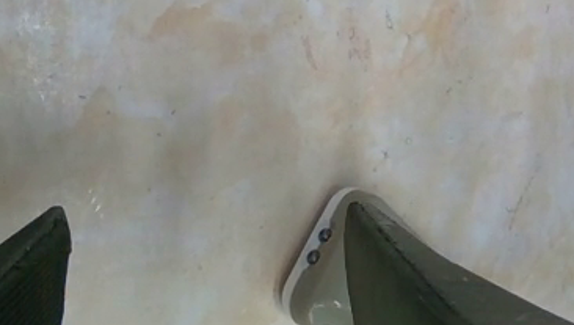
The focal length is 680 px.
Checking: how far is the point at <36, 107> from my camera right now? 15.5cm
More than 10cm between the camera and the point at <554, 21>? Yes
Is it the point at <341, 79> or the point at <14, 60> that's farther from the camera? The point at <341, 79>
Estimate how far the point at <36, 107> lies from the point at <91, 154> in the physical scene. 1.9cm
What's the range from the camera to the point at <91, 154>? 16.8cm
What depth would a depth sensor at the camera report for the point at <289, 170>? 21.8cm
